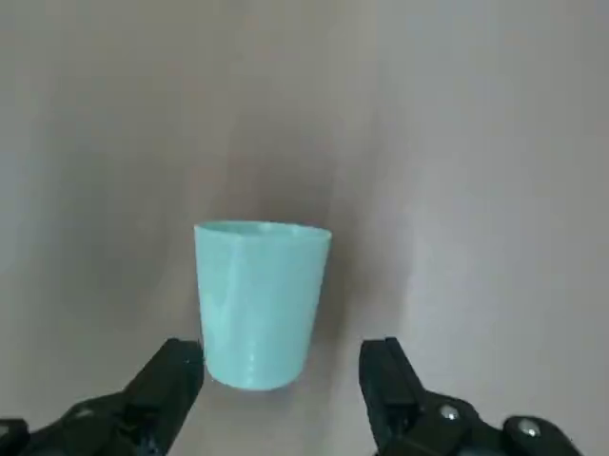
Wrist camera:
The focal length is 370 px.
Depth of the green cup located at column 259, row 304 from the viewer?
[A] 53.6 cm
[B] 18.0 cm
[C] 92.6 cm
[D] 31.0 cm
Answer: B
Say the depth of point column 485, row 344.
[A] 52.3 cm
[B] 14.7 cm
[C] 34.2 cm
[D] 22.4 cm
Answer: D
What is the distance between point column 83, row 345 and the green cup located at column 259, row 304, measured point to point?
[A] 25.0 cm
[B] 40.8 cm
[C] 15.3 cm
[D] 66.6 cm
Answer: C
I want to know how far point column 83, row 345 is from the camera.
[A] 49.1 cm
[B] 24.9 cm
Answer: B
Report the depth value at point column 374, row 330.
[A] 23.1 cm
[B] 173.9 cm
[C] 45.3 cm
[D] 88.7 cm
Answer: A
